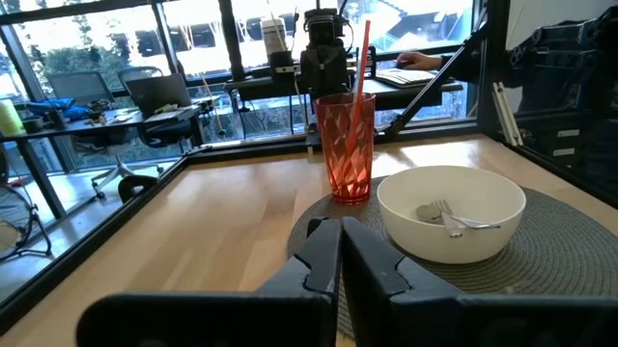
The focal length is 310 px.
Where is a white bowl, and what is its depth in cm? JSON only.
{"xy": [486, 199], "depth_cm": 37.7}
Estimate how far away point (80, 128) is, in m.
1.87
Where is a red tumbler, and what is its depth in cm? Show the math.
Location: (349, 163)
Edge pixels: (345, 93), (345, 203)
Size in pixels = 203 − 93 = 110 px
Real size ≈ 17.0 cm
Distance from the camera = focal length × real size ÷ size in pixels = 310 × 17.0 ÷ 110 = 47.9 cm
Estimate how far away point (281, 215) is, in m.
0.48
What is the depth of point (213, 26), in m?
2.96
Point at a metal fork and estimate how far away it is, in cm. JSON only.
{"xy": [456, 234], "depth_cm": 28.1}
